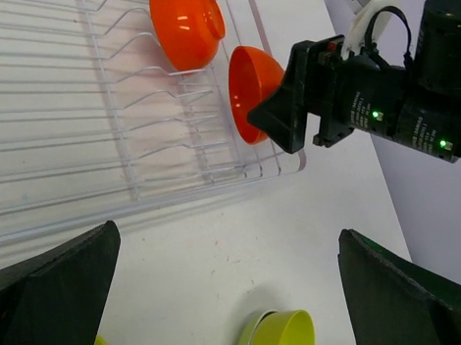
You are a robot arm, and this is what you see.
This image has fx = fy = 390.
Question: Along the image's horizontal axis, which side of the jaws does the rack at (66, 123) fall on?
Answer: left

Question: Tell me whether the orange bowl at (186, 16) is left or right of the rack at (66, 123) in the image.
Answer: right

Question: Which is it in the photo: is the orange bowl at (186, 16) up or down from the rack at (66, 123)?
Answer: up

